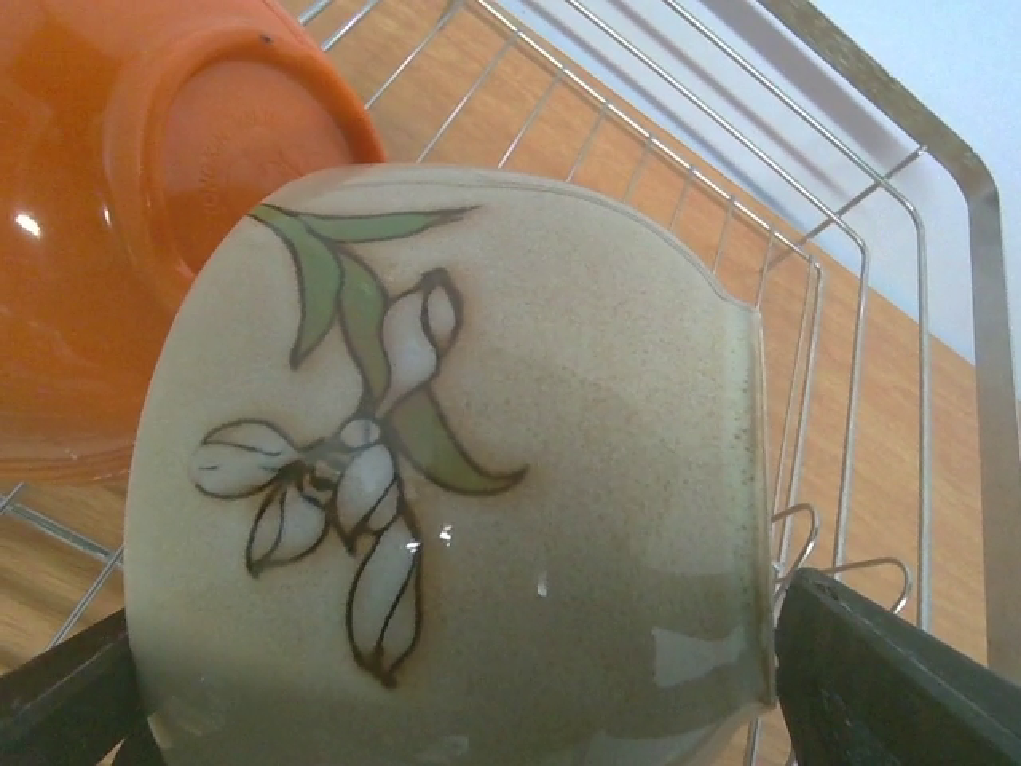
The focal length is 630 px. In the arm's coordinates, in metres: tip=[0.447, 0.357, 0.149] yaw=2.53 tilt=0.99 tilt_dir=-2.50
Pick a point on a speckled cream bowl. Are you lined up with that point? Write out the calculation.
Speckled cream bowl: at (449, 490)
Going straight down, the gripper lands at: (510, 600)
Offset right in the image ≈ -0.019 m
Offset up in the image ≈ 0.008 m
Image right, in the arm's axes = (cos(yaw), sin(yaw)) = (cos(2.53), sin(2.53)) = (-0.819, 0.574)
Image up, in the arm's axes = (-sin(yaw), cos(yaw)) = (-0.574, -0.819)
Move = offset right · image right + offset up · image up = -0.019 · (-0.819, 0.574) + 0.008 · (-0.574, -0.819) = (0.011, -0.017) m
Target = tip + move = (0.447, 0.357) + (0.011, -0.017) = (0.458, 0.340) m
Length of the move = √(0.011² + (-0.017)²) = 0.02025 m
Lined up (within 0.02 m)? 0.02025 ≥ 0.02, so no
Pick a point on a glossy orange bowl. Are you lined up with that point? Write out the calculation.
Glossy orange bowl: at (157, 115)
Going straight down, the gripper lands at: (510, 600)
Offset right in the image ≈ -0.064 m
Offset up in the image ≈ 0.065 m
Image right, in the arm's axes = (cos(yaw), sin(yaw)) = (cos(2.53), sin(2.53)) = (-0.819, 0.574)
Image up, in the arm's axes = (-sin(yaw), cos(yaw)) = (-0.574, -0.819)
Move = offset right · image right + offset up · image up = -0.064 · (-0.819, 0.574) + 0.065 · (-0.574, -0.819) = (0.015, -0.090) m
Target = tip + move = (0.447, 0.357) + (0.015, -0.090) = (0.462, 0.267) m
Length of the move = √(0.015² + (-0.090)²) = 0.091 m
Lined up (within 0.02 m)? 0.091 ≥ 0.02, so no
